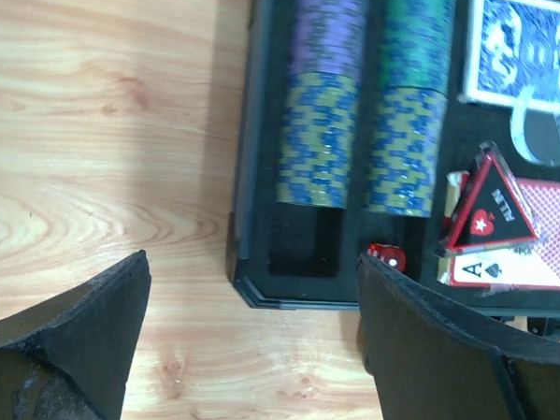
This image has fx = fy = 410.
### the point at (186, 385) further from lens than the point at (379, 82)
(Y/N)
Y

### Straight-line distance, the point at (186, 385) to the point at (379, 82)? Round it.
approx. 22 cm

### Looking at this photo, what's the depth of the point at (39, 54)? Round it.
approx. 23 cm

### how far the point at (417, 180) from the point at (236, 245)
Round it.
approx. 10 cm

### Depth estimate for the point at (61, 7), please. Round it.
approx. 23 cm

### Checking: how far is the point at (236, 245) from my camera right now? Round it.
approx. 22 cm

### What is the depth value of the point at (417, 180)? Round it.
approx. 22 cm

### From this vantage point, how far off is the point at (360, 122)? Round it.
approx. 22 cm

